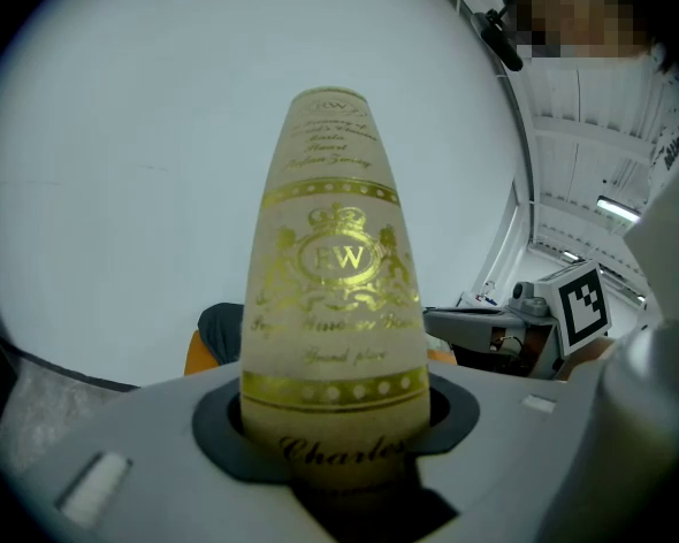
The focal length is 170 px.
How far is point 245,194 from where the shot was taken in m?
0.414

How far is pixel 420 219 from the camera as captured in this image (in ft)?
2.528

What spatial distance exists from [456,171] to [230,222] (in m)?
1.069

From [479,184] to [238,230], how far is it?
141.0 cm

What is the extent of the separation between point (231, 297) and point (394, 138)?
0.800 metres

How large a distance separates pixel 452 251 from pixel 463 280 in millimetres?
515

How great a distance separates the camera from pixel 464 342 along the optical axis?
144mm

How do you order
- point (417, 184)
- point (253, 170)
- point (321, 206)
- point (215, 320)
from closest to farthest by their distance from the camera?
1. point (321, 206)
2. point (253, 170)
3. point (215, 320)
4. point (417, 184)

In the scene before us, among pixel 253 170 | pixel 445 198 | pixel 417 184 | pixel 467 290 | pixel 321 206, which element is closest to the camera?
pixel 321 206

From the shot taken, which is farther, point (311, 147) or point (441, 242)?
point (441, 242)

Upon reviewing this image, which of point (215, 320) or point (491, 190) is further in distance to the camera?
point (491, 190)

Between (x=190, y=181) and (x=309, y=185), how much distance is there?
49.0 centimetres

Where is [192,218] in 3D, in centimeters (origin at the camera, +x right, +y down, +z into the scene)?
(-38.7, -14.0, 36.7)

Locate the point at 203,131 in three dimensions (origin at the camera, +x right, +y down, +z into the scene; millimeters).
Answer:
(-337, -345, 290)

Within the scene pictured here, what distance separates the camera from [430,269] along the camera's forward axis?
1.004 m

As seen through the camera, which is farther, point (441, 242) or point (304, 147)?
point (441, 242)

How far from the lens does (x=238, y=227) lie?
0.439 m

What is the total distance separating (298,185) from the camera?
0.210 ft

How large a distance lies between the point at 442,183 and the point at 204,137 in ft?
3.179

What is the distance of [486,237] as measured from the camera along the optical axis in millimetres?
1305

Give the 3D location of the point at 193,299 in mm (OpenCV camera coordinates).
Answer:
(-452, 89, 445)

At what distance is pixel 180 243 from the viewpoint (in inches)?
14.61

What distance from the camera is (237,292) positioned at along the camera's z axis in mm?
511
